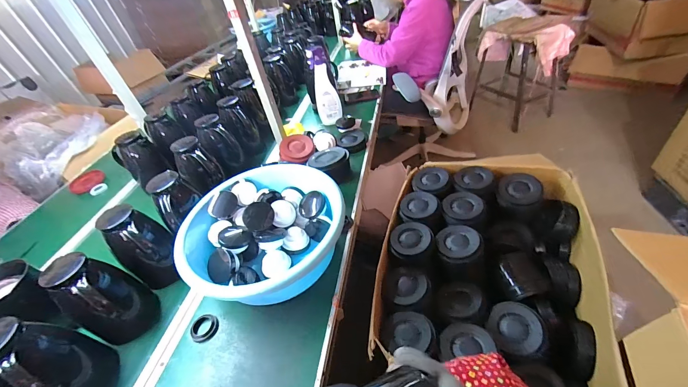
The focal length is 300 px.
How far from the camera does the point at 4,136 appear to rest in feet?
4.123

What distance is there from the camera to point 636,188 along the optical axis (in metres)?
1.859

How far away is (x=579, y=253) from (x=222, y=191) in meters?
0.960

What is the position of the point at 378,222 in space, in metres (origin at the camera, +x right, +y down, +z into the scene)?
(0.126, 0.108, 1.079)

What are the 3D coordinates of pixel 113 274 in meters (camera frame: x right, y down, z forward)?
(-0.508, 0.180, 0.652)

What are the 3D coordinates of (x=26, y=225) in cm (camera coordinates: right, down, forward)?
(-101.2, 10.2, 94.2)

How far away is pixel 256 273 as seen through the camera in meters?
0.705

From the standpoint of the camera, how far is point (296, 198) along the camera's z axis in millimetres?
817

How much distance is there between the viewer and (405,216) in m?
0.882

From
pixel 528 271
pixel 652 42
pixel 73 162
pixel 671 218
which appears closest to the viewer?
pixel 528 271

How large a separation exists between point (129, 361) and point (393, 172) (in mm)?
1160

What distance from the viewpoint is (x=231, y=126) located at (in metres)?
1.039

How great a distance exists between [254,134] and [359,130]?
38.6 centimetres

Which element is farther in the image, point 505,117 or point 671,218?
point 505,117

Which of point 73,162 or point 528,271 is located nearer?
point 528,271

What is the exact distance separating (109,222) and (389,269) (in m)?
0.676

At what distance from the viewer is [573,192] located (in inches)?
33.54

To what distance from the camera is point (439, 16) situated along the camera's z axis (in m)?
1.331

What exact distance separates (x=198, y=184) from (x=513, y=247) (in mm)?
928

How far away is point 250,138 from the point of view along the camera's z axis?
1044mm

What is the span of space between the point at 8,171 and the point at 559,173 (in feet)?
6.175

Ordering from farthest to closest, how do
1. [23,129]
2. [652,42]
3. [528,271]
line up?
[652,42]
[23,129]
[528,271]

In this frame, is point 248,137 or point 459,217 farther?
point 248,137
